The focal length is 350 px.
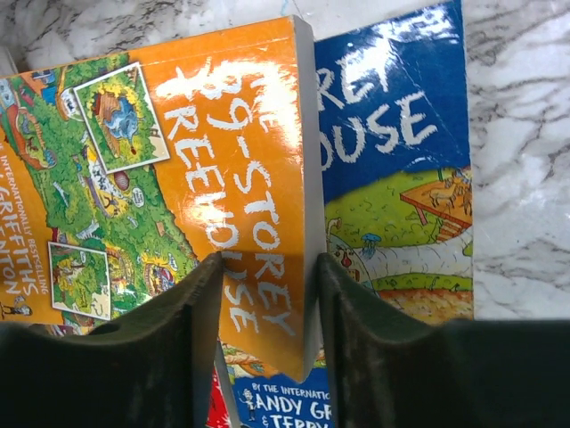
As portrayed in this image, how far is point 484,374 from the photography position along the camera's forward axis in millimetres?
31

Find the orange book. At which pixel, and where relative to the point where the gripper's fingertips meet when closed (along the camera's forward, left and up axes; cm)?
(223, 178), offset (-1.8, 1.8, 3.4)

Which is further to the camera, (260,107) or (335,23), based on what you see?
(335,23)

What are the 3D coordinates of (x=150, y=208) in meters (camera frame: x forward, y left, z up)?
(0.148, 0.059, 0.004)

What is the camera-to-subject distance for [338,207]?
0.469ft

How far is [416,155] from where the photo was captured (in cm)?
12.3

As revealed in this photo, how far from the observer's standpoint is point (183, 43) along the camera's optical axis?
4.77 inches

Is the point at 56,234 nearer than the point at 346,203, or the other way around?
the point at 346,203

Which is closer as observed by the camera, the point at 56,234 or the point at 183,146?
the point at 183,146

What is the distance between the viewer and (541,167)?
0.431 feet

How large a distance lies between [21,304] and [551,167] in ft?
0.890

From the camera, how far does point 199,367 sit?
0.090 meters

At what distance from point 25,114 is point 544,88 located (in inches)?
8.58

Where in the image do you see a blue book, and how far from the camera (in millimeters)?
(401, 134), 123 millimeters

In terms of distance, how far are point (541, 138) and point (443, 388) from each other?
13.3 cm

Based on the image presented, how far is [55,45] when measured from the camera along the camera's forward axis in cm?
21.8

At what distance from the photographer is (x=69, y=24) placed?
0.685 ft

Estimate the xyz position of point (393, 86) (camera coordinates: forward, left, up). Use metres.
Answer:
(0.118, -0.036, 0.044)

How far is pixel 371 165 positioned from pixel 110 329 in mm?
100
